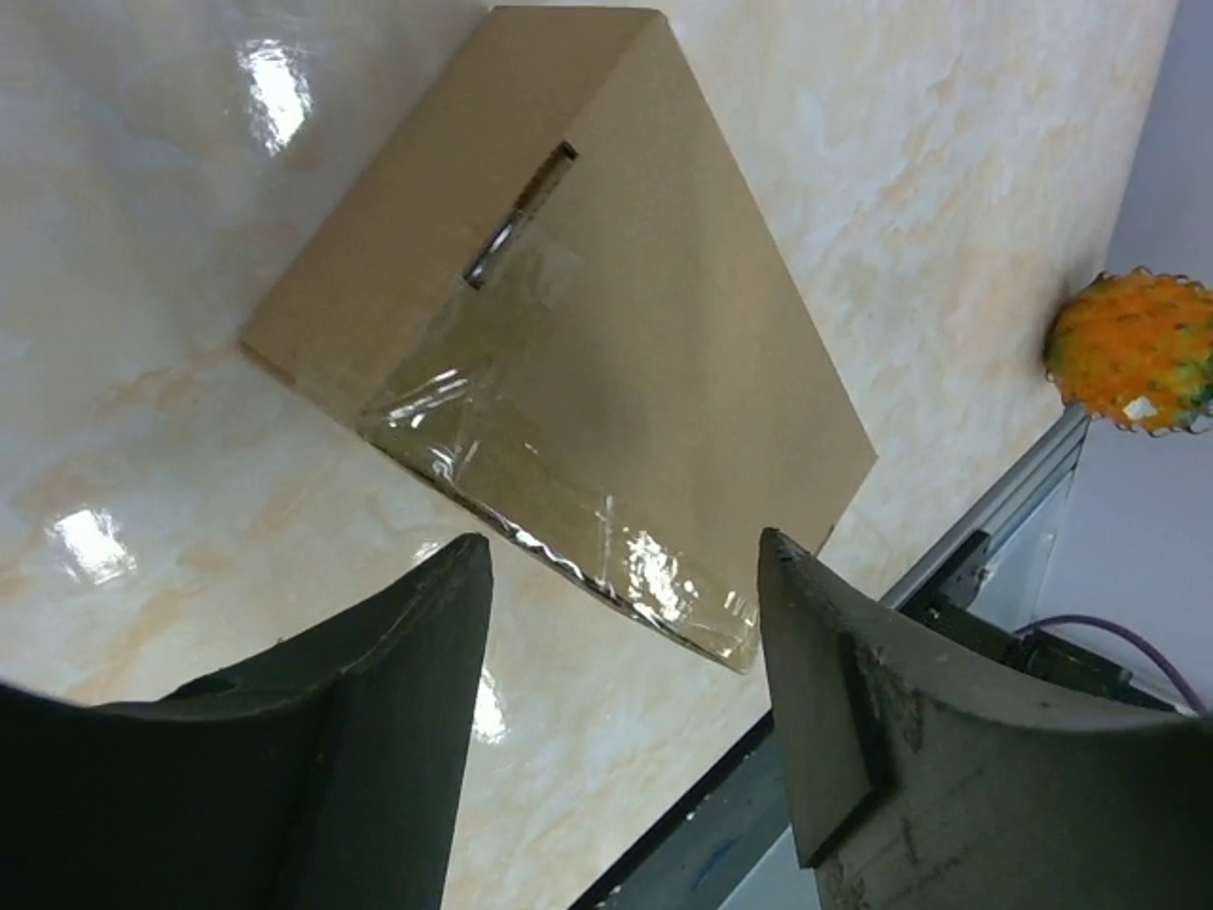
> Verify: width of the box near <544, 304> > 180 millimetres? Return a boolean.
false
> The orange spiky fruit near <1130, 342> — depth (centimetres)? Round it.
approximately 46 centimetres
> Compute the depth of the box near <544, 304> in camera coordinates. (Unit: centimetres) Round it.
approximately 14 centimetres
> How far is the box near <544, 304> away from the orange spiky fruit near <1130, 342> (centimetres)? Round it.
approximately 47 centimetres
